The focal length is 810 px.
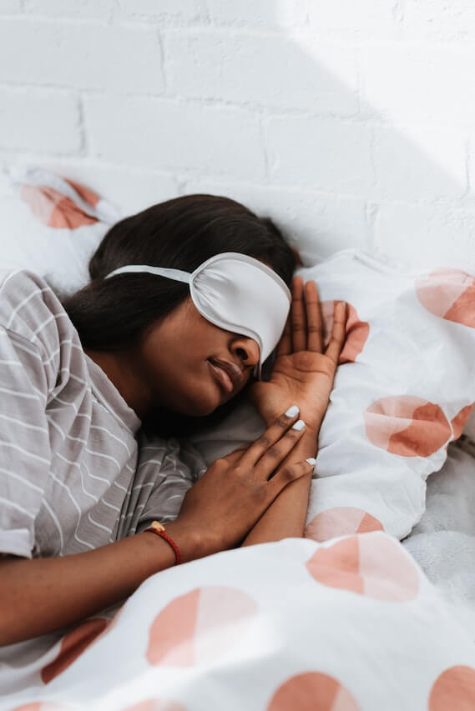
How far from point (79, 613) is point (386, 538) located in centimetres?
33

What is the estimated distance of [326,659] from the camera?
27.5 inches

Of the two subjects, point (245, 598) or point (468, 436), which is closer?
point (245, 598)

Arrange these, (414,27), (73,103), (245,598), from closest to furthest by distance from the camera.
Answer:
(245,598)
(414,27)
(73,103)

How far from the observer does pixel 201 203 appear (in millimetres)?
1189

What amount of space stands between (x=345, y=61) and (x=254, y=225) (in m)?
0.26

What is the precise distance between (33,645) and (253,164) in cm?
79

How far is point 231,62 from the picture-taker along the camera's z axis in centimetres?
122

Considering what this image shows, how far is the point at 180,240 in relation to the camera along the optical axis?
1.13 m

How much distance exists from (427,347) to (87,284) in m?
0.51

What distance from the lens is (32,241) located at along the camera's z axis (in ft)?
4.42

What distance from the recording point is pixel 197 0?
1.19 m

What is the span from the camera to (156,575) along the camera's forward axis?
82cm

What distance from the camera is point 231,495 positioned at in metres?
1.03

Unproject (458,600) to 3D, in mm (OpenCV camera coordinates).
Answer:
(257, 285, 936)

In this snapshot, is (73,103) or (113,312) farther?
(73,103)

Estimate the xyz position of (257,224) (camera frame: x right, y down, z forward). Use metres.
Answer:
(0.03, -0.19, 1.19)

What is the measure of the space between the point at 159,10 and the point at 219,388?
0.58 meters

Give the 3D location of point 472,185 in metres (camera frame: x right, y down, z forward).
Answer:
(0.34, -0.24, 1.16)

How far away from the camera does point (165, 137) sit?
4.34 ft

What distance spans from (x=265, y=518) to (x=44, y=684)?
1.12ft

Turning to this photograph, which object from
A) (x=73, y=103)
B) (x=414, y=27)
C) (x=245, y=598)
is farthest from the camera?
(x=73, y=103)
